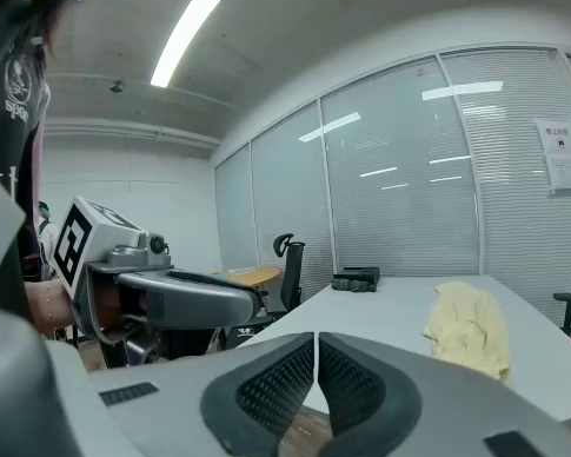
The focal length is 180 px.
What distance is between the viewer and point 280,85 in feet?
5.962

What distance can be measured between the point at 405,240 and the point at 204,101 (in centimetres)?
345.6

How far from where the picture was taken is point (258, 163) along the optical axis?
6.876 ft

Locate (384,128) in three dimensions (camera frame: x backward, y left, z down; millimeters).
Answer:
(-1084, -690, -748)

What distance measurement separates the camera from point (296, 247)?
3.833ft

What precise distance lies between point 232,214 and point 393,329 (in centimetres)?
242.2

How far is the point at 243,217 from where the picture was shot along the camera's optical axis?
2.354 metres

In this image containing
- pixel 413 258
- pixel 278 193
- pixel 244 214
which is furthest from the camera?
pixel 244 214

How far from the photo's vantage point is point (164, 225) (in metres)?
2.427

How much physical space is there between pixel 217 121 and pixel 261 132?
147.8 cm

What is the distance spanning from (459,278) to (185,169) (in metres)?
3.495

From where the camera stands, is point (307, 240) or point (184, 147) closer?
point (307, 240)

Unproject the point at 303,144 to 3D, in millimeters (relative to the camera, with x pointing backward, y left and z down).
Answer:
(-1617, -148, -803)

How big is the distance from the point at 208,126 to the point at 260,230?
2.285 m

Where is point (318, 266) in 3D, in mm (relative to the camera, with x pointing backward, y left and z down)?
(-1552, -291, 345)

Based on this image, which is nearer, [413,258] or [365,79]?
[413,258]

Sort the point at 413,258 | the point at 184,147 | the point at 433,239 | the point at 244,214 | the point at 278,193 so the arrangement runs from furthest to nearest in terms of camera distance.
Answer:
the point at 184,147
the point at 244,214
the point at 278,193
the point at 413,258
the point at 433,239

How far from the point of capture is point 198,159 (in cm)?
285.2

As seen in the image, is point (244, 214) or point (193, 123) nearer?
point (244, 214)

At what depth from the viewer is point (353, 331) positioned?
50.1cm

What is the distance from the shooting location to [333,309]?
0.702m

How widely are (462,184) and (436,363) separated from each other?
126.3 centimetres

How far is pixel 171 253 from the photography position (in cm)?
243.2
